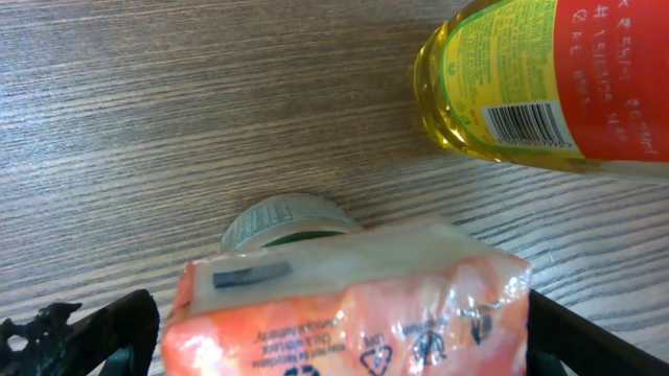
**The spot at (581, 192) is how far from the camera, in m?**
0.190 metres

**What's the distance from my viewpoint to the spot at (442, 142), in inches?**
6.1 inches

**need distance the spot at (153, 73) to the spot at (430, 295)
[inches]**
5.1 inches

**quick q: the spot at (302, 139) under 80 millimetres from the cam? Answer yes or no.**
No

